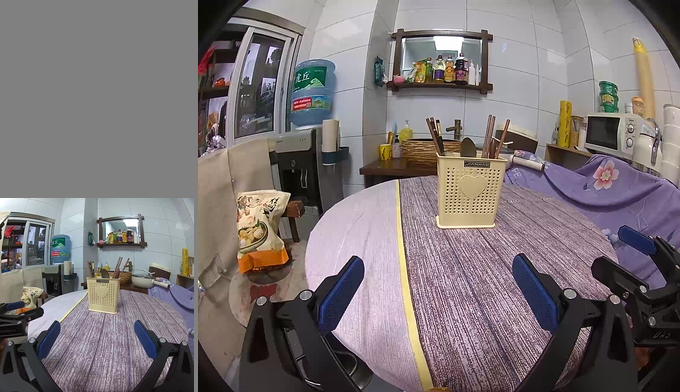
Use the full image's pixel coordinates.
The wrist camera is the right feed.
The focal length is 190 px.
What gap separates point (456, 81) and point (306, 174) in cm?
109.3

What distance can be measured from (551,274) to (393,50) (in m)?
1.632

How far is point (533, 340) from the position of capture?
0.488 feet

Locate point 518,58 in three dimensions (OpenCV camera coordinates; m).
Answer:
(0.621, -1.129, 1.024)

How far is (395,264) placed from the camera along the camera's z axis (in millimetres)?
282

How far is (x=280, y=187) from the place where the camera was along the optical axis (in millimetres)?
795

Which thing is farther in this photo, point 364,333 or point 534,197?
point 534,197

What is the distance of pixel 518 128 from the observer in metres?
1.073

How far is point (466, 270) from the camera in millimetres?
276

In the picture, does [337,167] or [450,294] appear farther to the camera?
[337,167]

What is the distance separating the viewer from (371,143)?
109.0cm

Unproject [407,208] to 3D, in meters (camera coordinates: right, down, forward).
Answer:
(-0.084, 0.015, 0.485)

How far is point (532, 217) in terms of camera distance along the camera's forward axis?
17.88 inches

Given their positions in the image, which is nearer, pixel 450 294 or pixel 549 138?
pixel 450 294

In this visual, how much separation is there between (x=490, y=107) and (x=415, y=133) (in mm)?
600

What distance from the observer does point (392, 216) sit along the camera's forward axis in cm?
43.8

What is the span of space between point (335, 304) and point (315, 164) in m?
0.938
